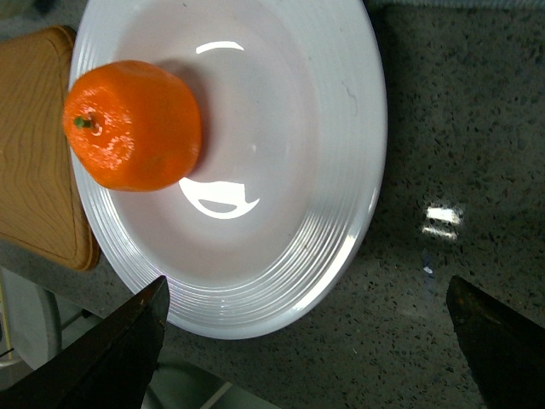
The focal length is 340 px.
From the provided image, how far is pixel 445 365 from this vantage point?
16.0 centimetres

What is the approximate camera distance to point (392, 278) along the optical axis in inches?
6.60

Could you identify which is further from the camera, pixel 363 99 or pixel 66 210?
pixel 66 210

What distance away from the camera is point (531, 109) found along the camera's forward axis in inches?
5.03

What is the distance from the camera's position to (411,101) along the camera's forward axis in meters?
0.15

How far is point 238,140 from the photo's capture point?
0.19 meters

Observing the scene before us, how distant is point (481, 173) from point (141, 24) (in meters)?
0.19

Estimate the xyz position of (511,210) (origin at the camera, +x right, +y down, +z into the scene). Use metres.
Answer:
(0.097, 0.001, 0.137)

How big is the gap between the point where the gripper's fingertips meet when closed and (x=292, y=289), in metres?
0.06

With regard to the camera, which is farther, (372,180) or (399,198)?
(399,198)

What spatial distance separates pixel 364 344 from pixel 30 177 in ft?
1.11

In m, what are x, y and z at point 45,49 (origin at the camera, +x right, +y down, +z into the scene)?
(-0.189, -0.132, 0.279)

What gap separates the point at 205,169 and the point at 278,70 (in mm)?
75

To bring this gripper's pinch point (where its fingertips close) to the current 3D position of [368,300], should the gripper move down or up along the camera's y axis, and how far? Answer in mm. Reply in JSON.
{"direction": "down", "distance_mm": 25}

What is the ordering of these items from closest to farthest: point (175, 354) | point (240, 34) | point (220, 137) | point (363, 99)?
point (363, 99), point (240, 34), point (220, 137), point (175, 354)

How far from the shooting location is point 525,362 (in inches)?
2.89

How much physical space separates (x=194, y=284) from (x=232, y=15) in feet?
0.48

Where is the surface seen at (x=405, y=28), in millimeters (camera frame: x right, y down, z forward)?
(57, -78, 145)

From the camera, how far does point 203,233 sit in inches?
8.39

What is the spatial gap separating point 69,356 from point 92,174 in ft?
0.45

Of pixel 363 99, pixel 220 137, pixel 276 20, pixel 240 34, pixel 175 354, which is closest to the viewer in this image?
pixel 363 99

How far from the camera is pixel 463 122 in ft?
0.46

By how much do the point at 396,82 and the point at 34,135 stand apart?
31.9 centimetres

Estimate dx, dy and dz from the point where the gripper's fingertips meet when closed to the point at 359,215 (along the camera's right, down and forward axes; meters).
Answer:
(0.026, -0.020, 0.033)

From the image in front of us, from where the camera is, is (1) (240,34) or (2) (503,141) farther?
(1) (240,34)

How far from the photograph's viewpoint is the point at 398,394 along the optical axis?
0.578ft

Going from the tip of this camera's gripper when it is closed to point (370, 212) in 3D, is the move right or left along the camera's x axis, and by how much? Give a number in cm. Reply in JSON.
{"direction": "right", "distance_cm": 3.0}
